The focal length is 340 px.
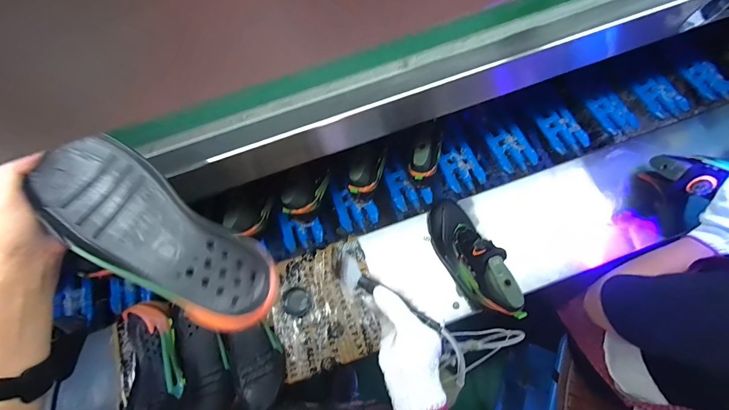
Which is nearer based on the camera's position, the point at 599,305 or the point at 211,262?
the point at 211,262

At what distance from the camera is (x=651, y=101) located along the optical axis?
857 mm

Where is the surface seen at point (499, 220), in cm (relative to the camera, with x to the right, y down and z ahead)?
(66.3, 7.8, 165.6)

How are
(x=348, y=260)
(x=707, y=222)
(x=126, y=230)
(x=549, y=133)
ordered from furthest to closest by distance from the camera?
1. (x=549, y=133)
2. (x=707, y=222)
3. (x=348, y=260)
4. (x=126, y=230)

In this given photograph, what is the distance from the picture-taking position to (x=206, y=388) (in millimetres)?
651

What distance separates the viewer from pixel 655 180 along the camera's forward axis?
2.493ft

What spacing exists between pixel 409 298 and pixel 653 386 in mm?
497

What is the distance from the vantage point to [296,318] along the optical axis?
70.6 cm

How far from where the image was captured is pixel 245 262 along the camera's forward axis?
13.63 inches

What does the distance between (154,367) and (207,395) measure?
11.8cm

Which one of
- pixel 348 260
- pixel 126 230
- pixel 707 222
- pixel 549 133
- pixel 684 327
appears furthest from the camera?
pixel 549 133

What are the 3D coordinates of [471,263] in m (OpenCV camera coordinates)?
(0.200, 0.108, 0.631)

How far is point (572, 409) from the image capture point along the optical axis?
0.832 m

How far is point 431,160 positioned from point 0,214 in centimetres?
66.2

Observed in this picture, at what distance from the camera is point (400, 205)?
80.7 centimetres

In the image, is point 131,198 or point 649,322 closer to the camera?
point 131,198

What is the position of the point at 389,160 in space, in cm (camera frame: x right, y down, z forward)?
(6.2, -11.0, 83.6)

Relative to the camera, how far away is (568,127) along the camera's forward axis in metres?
0.848

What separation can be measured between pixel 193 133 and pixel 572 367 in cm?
99.1

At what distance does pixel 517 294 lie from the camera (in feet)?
1.892

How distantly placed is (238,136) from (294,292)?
1.264ft

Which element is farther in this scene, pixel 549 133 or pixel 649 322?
pixel 549 133

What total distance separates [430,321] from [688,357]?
0.447 m
